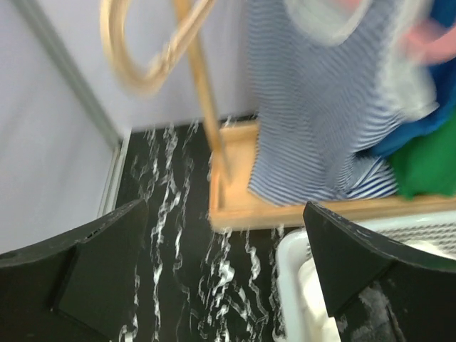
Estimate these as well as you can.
- range to the white basket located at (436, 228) from gripper tips (centimetres): 39.5
